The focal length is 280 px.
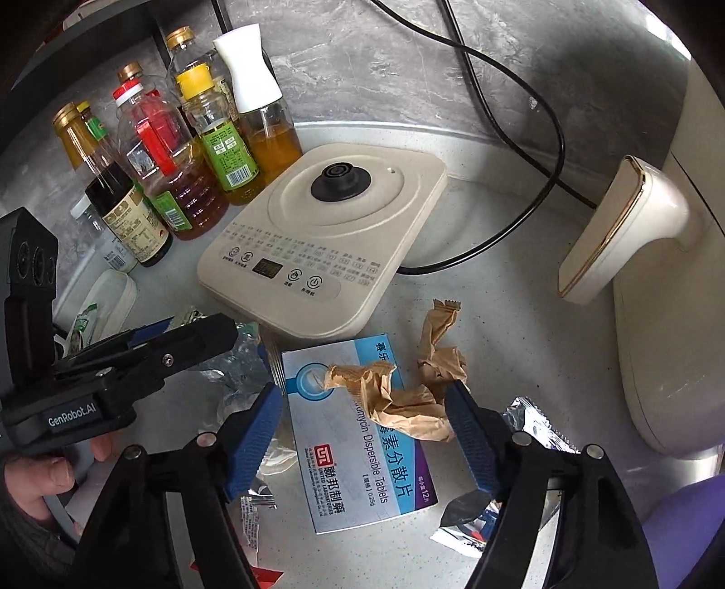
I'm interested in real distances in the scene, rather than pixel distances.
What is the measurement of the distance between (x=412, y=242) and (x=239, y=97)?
240 millimetres

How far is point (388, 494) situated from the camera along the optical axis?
0.378ft

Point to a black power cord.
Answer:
(521, 149)

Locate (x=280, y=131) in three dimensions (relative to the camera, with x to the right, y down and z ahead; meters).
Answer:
(-0.092, -0.200, 0.254)

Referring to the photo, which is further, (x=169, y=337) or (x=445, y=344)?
(x=445, y=344)

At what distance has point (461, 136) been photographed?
0.229 metres

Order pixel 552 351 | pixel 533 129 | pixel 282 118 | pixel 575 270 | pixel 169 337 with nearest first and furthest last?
1. pixel 169 337
2. pixel 575 270
3. pixel 552 351
4. pixel 533 129
5. pixel 282 118

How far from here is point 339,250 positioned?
0.644ft

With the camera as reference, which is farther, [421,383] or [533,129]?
[533,129]

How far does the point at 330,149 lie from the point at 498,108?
0.629ft

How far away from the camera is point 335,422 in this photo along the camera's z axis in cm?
13.5

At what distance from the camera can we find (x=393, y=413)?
11.7 centimetres

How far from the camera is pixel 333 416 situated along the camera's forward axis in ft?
0.447

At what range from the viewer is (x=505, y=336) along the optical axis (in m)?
0.173

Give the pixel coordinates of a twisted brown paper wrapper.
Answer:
(398, 394)

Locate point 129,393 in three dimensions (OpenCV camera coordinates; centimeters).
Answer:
(-8.3, 3.0, 7.0)

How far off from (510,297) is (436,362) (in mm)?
92

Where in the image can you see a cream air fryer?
(657, 253)

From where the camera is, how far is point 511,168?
22.3 centimetres

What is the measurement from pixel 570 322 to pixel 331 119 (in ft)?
1.079

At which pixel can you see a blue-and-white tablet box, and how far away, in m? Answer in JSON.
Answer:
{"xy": [363, 462], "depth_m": 0.124}
